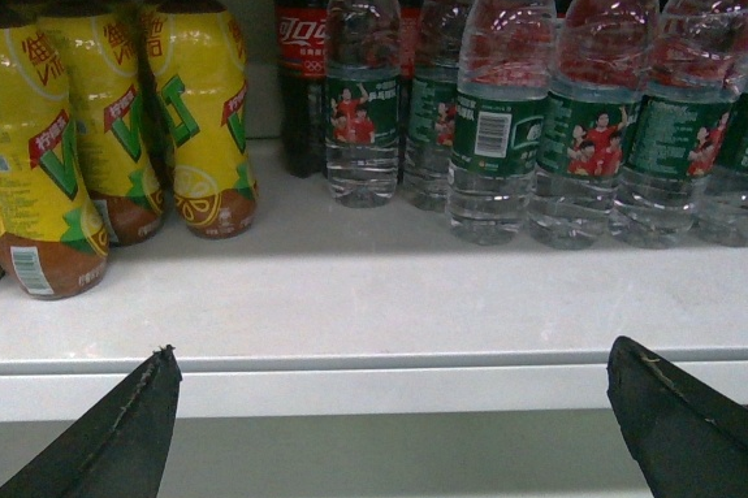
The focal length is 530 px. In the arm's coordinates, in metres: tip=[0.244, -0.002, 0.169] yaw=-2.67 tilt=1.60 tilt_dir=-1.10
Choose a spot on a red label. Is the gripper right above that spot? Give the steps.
Red label: at (301, 26)
Going straight down, the gripper lands: below the image
Error right in the image ≈ -0.043 m
Error up in the image ≈ 0.400 m
Image right, in the arm's axes = (cos(yaw), sin(yaw)) = (cos(-2.67), sin(-2.67)) = (-0.891, -0.454)
Image up, in the arm's axes = (-sin(yaw), cos(yaw)) = (0.454, -0.891)
Move = error right × image right + error up × image up = -0.043 × (-0.891, -0.454) + 0.400 × (0.454, -0.891) = (0.220, -0.337) m
New position = tip + move = (0.244, -0.002) + (0.220, -0.337) = (0.464, -0.339) m
Length of the move = √(0.220² + (-0.337)²) = 0.402 m
Lined up (within 0.02 m)? 0.402 ≥ 0.02, so no
